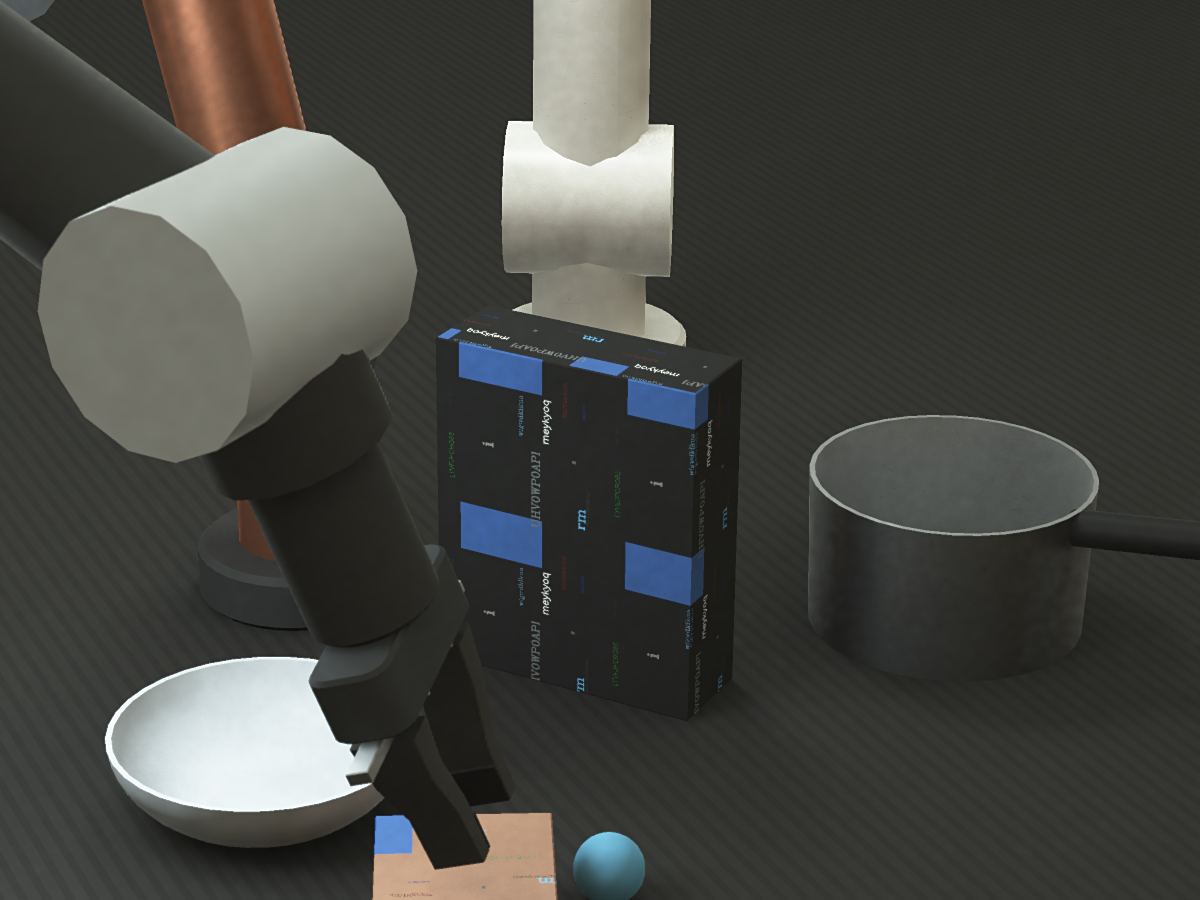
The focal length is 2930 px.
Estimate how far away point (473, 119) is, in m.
2.643
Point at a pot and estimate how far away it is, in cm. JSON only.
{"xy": [961, 578], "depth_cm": 166.5}
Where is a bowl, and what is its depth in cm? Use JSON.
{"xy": [237, 755], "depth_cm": 159.8}
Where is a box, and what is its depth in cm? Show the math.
Position in the image: (591, 505)
Edges: (578, 691), (590, 327)
Apparent size = sqrt((590 - 578)**2 + (691 - 327)**2) = 364 px
Physical size ~ 21.0 cm
Distance = focal length * physical size / apparent size = 2930 * 21.0 / 364 = 169.0 cm
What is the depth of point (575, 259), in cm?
202.4
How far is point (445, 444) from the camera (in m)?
1.659
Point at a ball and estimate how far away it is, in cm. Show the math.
Position in the image: (609, 867)
Edges: (573, 866), (644, 866)
Apparent size = 644 - 573 = 71 px
Physical size ~ 3.5 cm
Distance = focal length * physical size / apparent size = 2930 * 3.5 / 71 = 144.4 cm
